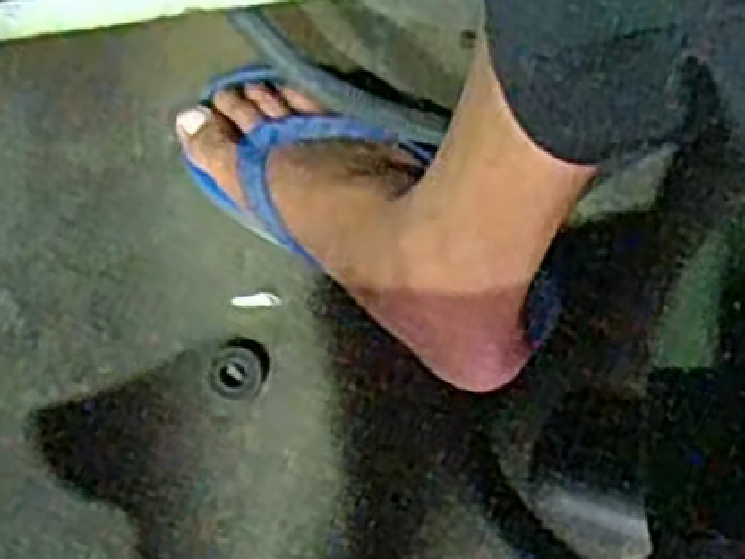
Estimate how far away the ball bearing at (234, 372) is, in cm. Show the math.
Opposite edges: (209, 372), (267, 372)
True size ≈ 3.2 cm
Size in the image = 267 − 209 = 58 px
Focal length ≈ 1300 px
Distance = focal length × true size ÷ size in the image = 1300 × 3.2 ÷ 58 = 71.7 cm
